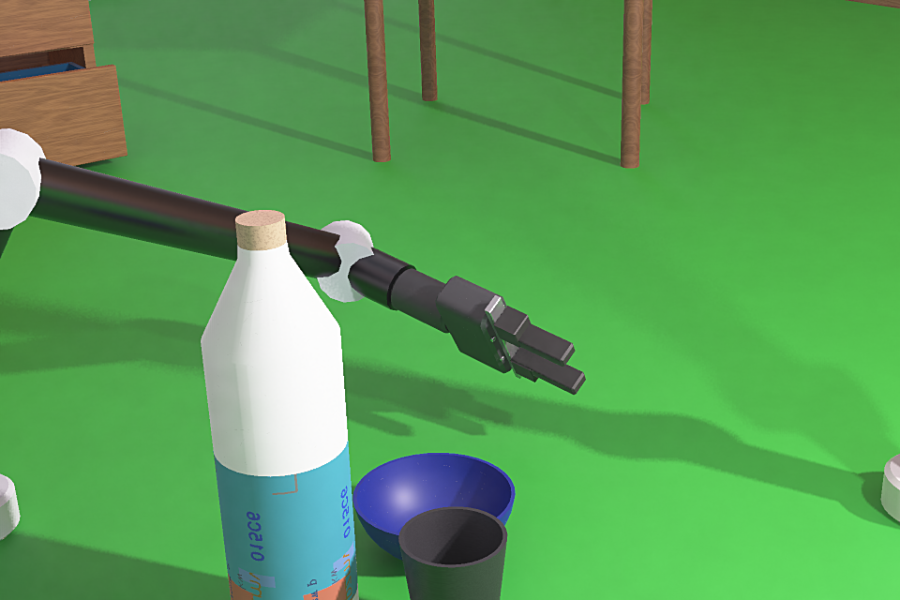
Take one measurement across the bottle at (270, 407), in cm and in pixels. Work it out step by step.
Real size ≈ 8.5 cm
Edge pixels: (209, 412), (344, 402)
Apparent size = √((344 − 209)² + (412 − 402)²) = 135 px
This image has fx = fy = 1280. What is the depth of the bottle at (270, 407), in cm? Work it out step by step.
Distance = focal length × real size / apparent size = 1280 × 8.5 / 135 = 80.6 cm
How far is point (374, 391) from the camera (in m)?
1.25
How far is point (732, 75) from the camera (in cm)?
242.0
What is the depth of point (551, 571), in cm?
96.3
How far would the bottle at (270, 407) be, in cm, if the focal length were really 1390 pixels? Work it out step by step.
Distance = focal length × real size / apparent size = 1390 × 8.5 / 135 = 87.5 cm
